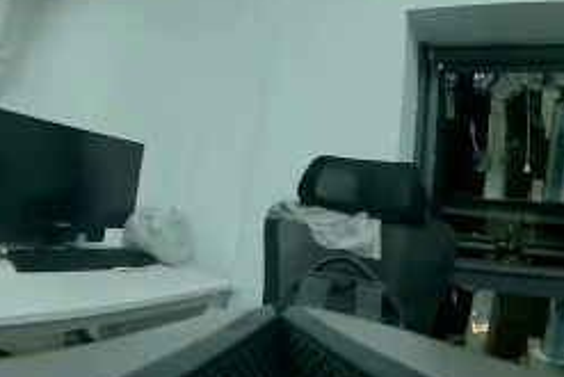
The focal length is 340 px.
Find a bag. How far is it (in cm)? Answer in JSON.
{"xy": [160, 234], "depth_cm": 143.6}
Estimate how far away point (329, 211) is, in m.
1.066
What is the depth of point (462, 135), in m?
1.574
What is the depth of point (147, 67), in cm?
208.6
